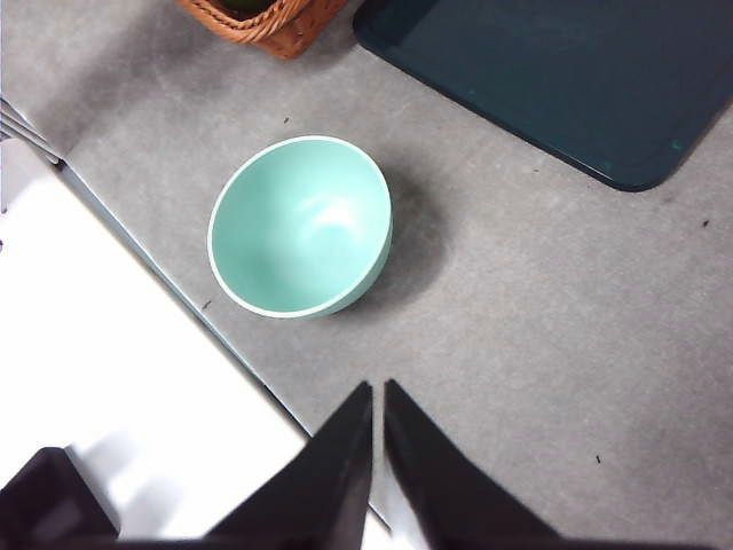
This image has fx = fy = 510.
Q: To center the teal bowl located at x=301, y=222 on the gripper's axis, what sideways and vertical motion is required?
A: It's 0.054 m left and 0.028 m down in the gripper's frame.
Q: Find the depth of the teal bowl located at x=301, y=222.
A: It's about 0.372 m away.
